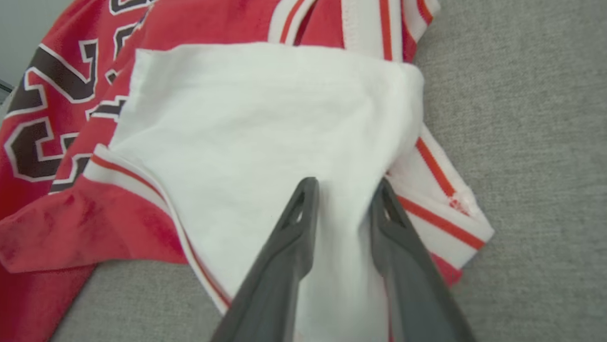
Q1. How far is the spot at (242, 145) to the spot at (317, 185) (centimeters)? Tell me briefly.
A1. Around 3.9 cm, point to point.

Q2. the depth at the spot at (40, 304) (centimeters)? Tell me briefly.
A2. 19.2 cm or so.

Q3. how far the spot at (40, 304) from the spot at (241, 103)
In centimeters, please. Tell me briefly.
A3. Around 18.1 cm, point to point.

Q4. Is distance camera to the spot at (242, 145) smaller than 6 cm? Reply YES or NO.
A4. NO

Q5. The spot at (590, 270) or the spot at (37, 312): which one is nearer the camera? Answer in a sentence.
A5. I'd say the spot at (590, 270).

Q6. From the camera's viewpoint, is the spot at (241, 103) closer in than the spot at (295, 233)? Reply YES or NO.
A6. NO

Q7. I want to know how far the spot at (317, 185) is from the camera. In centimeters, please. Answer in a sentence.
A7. It's 9.8 cm away.

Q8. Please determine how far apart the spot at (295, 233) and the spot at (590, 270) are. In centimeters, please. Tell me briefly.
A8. 9.1 cm

